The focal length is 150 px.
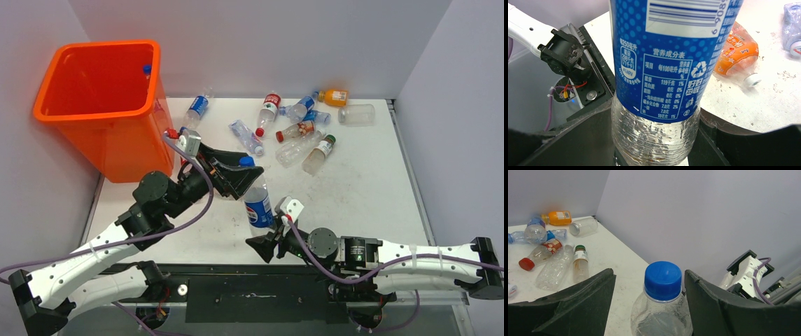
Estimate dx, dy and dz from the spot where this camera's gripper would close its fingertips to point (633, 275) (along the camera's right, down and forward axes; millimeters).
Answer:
(-90, 80, 562)

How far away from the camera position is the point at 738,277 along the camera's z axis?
40.8 centimetres

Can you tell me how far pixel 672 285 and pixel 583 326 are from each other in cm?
6.6

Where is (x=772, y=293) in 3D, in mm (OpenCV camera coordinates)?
(528, 173, 656)

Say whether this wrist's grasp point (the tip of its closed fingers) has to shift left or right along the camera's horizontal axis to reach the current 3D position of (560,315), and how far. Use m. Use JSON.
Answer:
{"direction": "left", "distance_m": 0.038}

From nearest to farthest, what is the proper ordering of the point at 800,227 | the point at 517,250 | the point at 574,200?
the point at 517,250 < the point at 800,227 < the point at 574,200

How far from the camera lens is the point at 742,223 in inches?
24.89

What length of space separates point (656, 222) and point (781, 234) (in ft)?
1.783

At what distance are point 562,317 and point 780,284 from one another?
2.741 feet

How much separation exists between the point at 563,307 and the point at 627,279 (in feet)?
2.007

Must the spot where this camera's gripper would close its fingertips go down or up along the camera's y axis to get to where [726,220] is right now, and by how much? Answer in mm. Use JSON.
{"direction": "up", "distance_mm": 168}

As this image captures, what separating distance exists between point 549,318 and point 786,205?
2.517 ft

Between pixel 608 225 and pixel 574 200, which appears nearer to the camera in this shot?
pixel 574 200

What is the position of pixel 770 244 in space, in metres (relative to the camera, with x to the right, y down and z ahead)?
(0.485, -0.044, 0.613)

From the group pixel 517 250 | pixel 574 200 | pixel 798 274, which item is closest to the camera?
pixel 517 250

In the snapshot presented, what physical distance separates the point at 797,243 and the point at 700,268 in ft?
1.286

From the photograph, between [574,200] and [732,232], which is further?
[574,200]

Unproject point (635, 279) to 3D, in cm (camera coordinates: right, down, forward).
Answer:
(-8.3, 11.7, 69.5)

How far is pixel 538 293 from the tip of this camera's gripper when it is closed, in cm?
47.1

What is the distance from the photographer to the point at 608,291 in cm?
13.5

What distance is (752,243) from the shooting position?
639 mm

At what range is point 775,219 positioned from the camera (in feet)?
1.923

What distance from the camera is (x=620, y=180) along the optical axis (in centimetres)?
81.2

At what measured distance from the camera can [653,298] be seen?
0.413 ft

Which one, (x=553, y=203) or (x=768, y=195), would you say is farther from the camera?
(x=553, y=203)

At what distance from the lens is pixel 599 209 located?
3.080ft

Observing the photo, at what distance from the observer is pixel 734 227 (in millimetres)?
648
